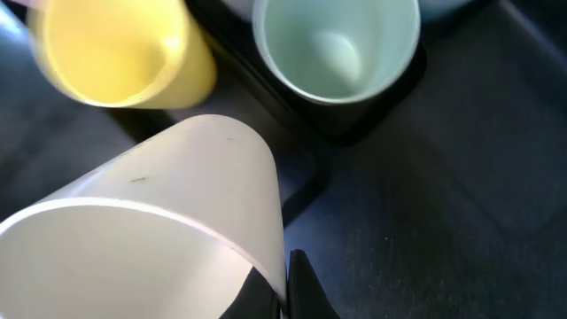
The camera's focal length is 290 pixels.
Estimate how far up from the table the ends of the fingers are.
Roughly 12.1 cm.
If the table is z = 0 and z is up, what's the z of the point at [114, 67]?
Roughly 5.3 cm.
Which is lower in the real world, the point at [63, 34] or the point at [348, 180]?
The point at [348, 180].
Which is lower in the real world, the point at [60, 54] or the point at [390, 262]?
The point at [390, 262].
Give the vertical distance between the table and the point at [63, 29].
Roughly 7.9 cm.
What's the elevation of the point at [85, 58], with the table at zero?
Roughly 7.1 cm.
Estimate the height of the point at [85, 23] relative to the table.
Roughly 7.2 cm.
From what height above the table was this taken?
Roughly 21.8 cm.
